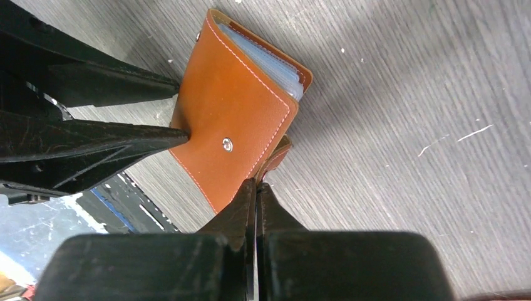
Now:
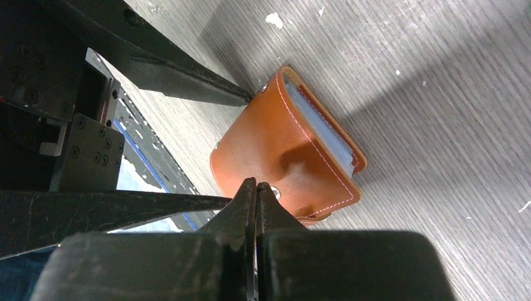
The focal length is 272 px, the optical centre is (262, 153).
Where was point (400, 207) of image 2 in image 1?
[338, 164]
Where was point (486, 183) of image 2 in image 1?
[400, 137]
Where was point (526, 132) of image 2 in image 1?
[425, 97]
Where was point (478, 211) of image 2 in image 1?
[394, 160]
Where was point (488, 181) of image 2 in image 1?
[401, 136]
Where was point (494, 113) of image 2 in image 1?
[408, 84]
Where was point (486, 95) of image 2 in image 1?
[403, 70]
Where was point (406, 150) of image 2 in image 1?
[345, 115]
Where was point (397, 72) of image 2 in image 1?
[342, 50]
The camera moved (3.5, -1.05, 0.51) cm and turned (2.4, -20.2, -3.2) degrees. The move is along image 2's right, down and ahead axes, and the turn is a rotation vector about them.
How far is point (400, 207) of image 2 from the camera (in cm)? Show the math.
Match in image 1: (338, 164)
Lens distortion: small
Without the rotation = (338, 164) rotated by (-2.4, 20.2, 3.2) degrees = (457, 187)
Disparity in x = 457 - 400 = 57 px
Pixels from centre = 457 - 262 = 195 px
Depth = (focal length · move right - pixels from centre · move ahead) / disparity = (272 · 3.5 - 195 · 0.51) / 57 = (952 - 99.45) / 57 = 852.55 / 57 = 15.0 cm
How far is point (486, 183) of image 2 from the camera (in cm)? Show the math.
Match in image 1: (400, 137)
Lens distortion: small
Without the rotation = (400, 137) rotated by (-2.4, 20.2, 3.2) degrees = (555, 159)
Disparity in x = 555 - 486 = 69 px
Pixels from centre = 555 - 262 = 293 px
Depth = (focal length · move right - pixels from centre · move ahead) / disparity = (272 · 3.5 - 293 · 0.51) / 69 = (952 - 149.43) / 69 = 802.57 / 69 = 11.6 cm
